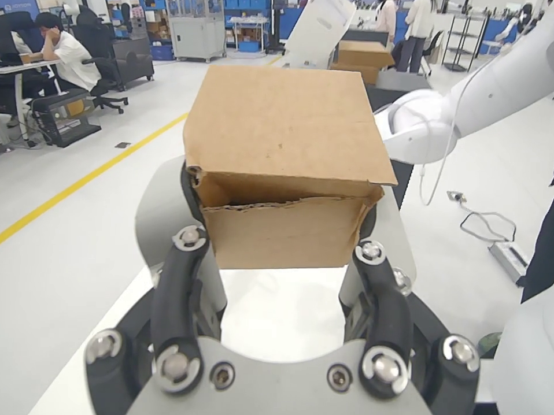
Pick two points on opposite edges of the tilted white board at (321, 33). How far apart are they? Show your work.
Physical span ≈ 20.0 cm
Edge pixels: (296, 21), (338, 42)
Span in the image = √((338 − 296)² + (42 − 21)²) = 47 px
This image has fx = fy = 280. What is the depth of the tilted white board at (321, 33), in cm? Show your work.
Distance from the camera = focal length × physical span ÷ span in the image = 280 × 20.0 ÷ 47 = 119.1 cm
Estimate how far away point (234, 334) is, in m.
0.52
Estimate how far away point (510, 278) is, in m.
1.45
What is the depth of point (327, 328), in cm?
53.2
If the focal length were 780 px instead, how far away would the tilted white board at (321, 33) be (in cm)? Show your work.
Distance from the camera = focal length × physical span ÷ span in the image = 780 × 20.0 ÷ 47 = 331.9 cm
